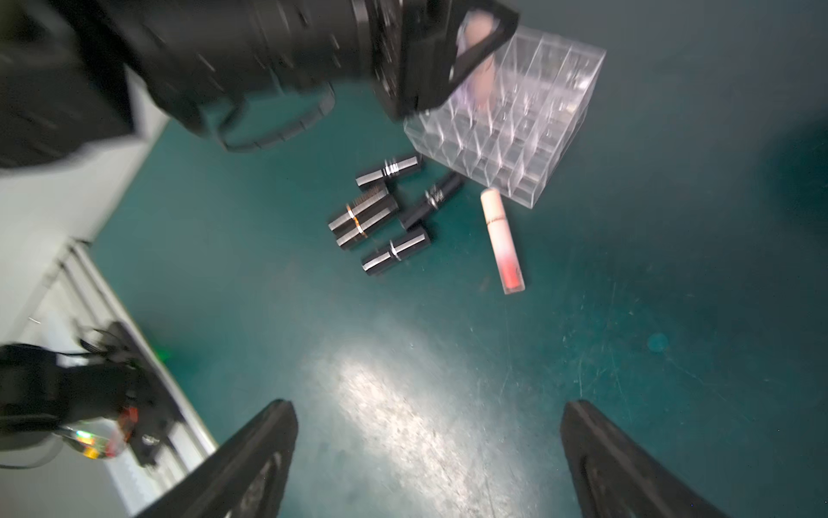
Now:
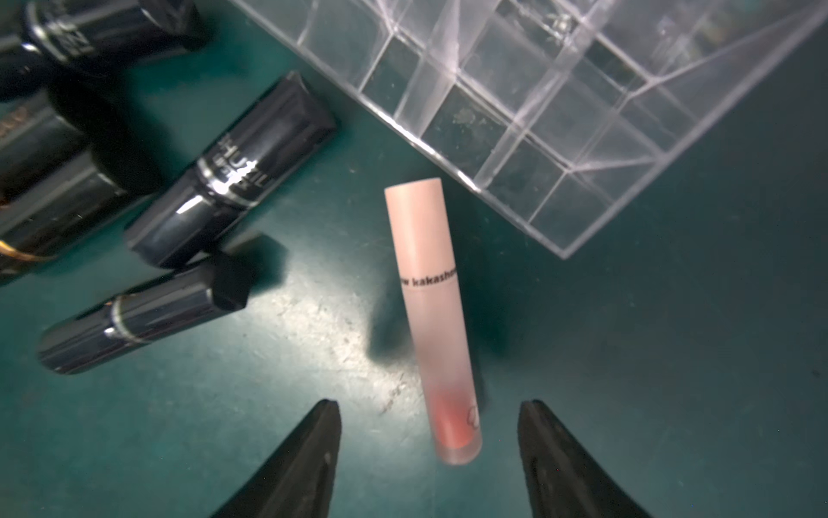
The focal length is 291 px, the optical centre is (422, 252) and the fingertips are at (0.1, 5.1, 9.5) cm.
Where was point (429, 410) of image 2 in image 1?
[499, 263]
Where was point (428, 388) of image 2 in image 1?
[499, 258]
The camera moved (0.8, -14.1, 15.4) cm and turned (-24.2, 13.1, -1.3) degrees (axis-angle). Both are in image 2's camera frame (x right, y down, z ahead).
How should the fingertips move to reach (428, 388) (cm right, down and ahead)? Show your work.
Match in image 1: (499, 258)
Lens distortion: small
With the camera's turn undone = (499, 258) rotated by (24.2, -13.1, 1.3) degrees = (435, 131)
Shift in y = 131 − 388 = -257 px
Pixels from centre = 131 − 252 = -121 px
Depth = (focal length × move down − pixels from centre × move ahead) / shift = (291 × (-14.1) − (-121) × 15.4) / (-257) = (-4103.1 − (-1863.4)) / (-257) = -2239.7 / (-257) = 8.7 cm
Right of the camera ≈ 0.2 cm
Down from the camera ≈ 3.8 cm
Offset = (right, down, depth) − fingertips = (0.2, 3.8, 8.7) − (0.1, 5.1, 9.5) = (0.1, -1.3, -0.8) cm
Between the fingers? maybe
